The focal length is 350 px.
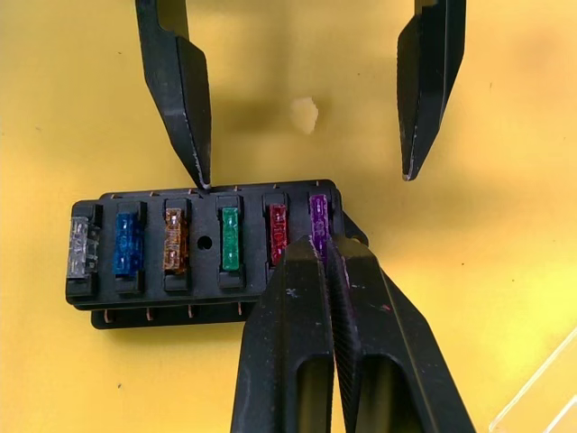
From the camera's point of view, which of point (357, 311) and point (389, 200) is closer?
point (357, 311)

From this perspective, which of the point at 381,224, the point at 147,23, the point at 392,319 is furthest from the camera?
the point at 381,224

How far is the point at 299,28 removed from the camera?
15.8 centimetres

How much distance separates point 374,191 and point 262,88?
2.56 inches

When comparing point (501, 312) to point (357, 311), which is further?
point (501, 312)

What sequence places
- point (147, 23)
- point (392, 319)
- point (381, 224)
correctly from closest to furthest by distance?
point (392, 319) → point (147, 23) → point (381, 224)

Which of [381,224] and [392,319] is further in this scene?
[381,224]

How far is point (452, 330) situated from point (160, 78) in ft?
0.427

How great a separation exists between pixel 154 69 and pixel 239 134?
0.046 m

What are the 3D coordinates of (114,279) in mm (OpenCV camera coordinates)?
(-56, 20, 111)

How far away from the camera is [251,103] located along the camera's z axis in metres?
0.150

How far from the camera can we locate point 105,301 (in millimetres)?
109

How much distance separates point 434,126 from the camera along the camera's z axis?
0.113 metres

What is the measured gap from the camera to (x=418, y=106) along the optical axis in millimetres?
111

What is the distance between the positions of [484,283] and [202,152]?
113 mm

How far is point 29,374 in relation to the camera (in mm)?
125

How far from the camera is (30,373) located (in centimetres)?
12.5

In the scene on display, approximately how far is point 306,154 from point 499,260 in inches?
3.33

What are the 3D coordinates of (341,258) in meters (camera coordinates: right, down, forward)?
(0.011, 0.009, 0.078)

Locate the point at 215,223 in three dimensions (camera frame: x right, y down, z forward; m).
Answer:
(-0.024, 0.003, 0.116)

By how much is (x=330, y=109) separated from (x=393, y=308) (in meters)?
0.103

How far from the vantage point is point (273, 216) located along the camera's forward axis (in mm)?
113

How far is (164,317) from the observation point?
12.1 centimetres
